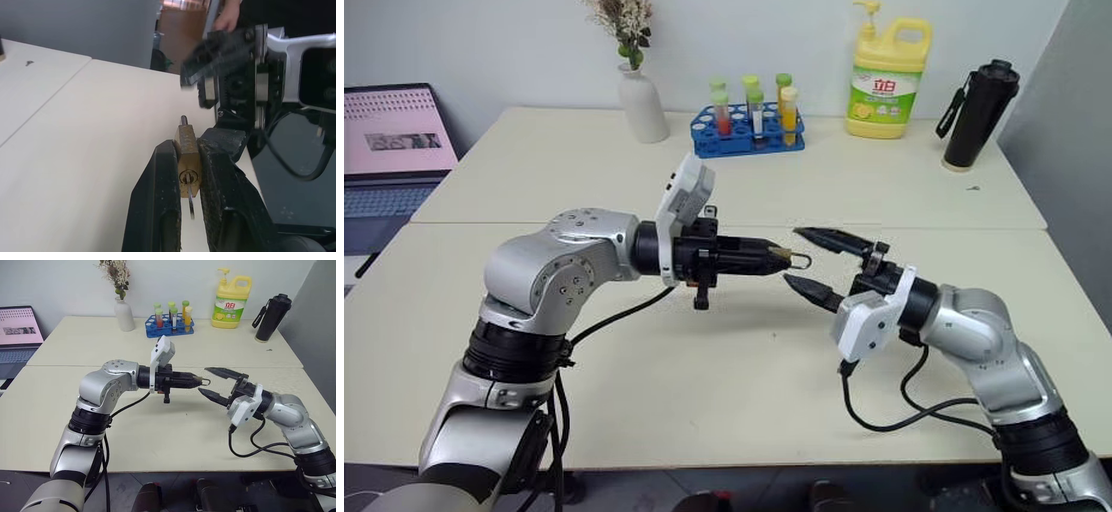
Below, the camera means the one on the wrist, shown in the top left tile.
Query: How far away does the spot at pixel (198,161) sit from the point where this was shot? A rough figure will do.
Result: Around 9 centimeters.
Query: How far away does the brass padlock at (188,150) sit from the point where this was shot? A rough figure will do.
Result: Around 9 centimeters.
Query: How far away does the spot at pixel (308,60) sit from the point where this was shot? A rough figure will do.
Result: Around 13 centimeters.
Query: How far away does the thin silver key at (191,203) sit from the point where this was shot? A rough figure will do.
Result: Around 9 centimeters.
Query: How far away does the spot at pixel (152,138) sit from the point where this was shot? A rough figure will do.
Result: Around 35 centimeters.
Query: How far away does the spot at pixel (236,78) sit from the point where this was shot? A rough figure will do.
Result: Around 15 centimeters.
